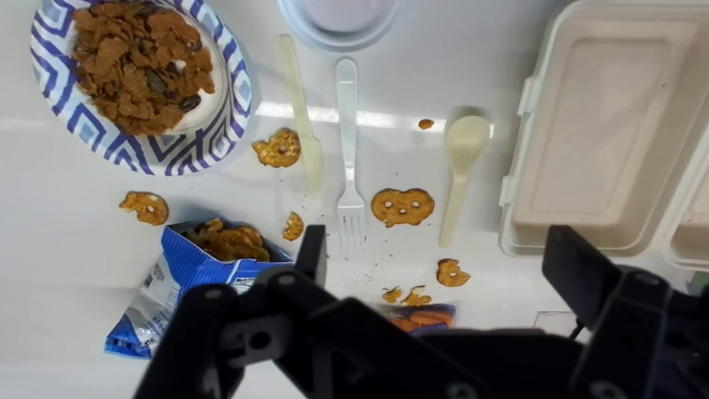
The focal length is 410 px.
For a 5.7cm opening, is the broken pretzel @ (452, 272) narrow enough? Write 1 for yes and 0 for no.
1
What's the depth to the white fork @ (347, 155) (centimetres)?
36.4cm.
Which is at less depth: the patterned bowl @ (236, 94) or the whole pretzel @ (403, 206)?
The patterned bowl.
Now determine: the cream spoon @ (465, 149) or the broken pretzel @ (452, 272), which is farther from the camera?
The broken pretzel.
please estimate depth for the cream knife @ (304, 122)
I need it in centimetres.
35.0cm.
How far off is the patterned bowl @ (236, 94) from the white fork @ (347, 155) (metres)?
0.109m.
